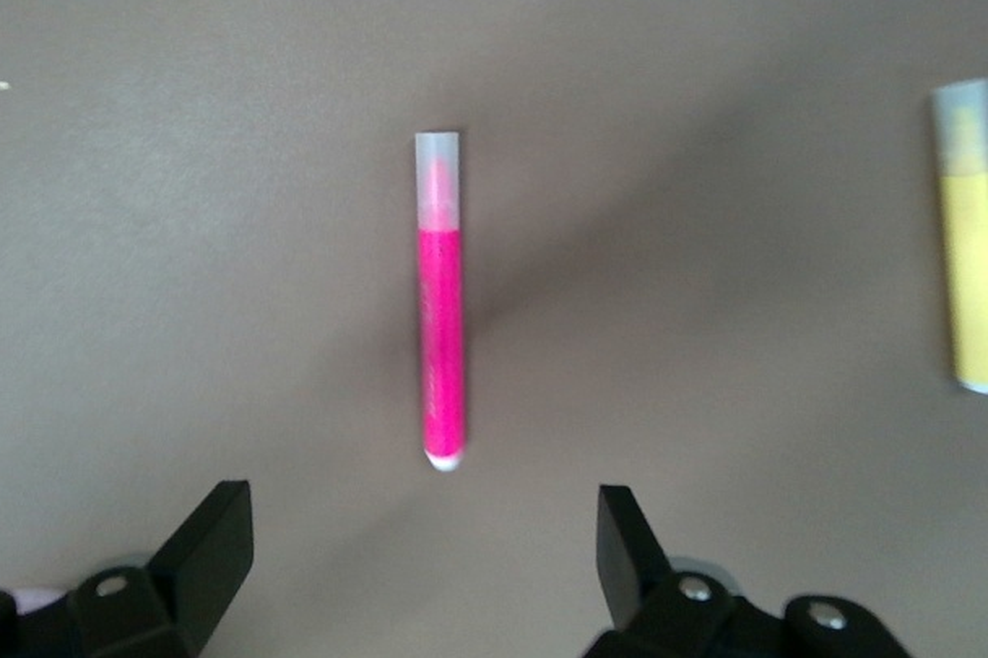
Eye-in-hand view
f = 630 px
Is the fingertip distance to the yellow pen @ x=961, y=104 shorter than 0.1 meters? no
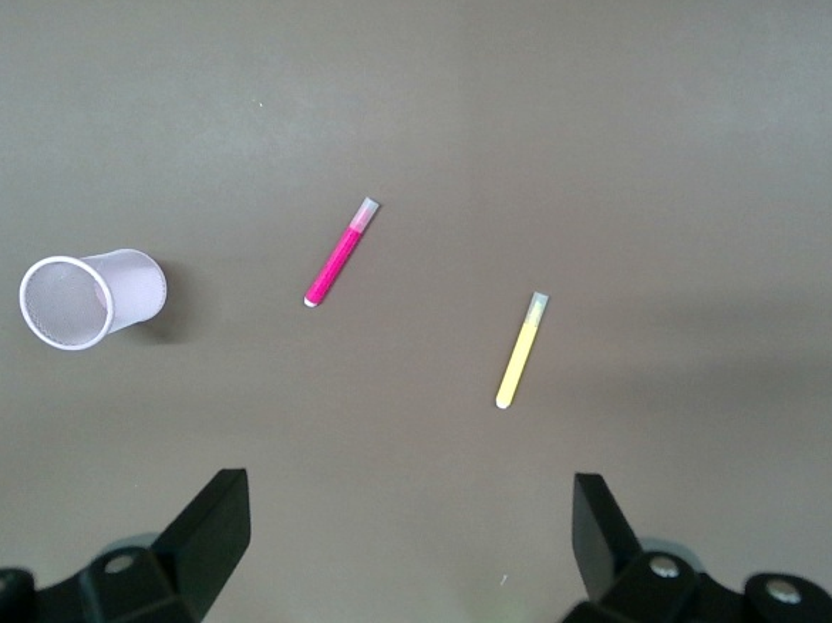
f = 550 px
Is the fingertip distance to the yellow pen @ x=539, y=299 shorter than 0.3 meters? no
